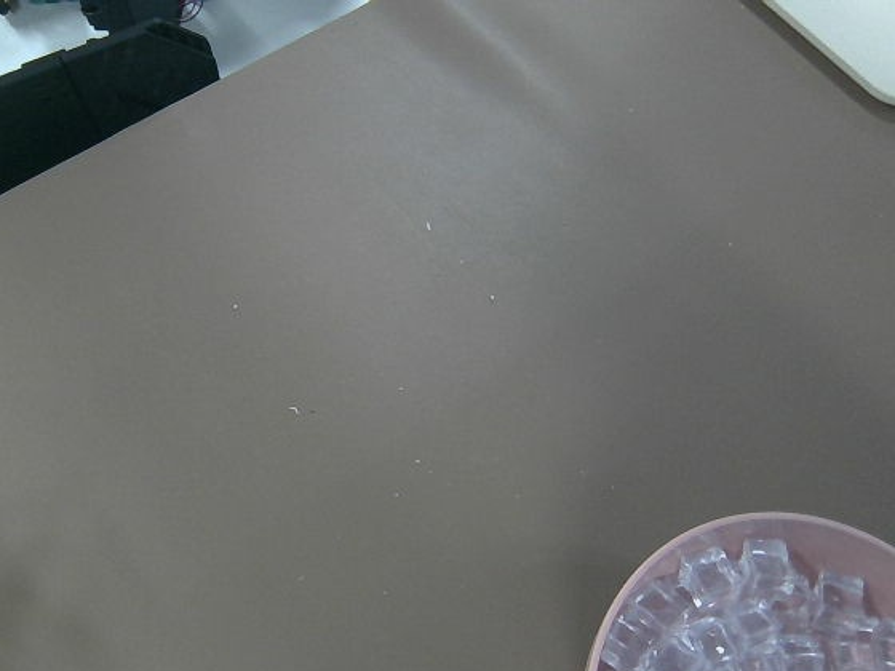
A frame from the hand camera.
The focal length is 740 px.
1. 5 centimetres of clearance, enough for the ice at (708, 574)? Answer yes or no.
yes
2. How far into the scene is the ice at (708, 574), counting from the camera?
about 14.7 inches
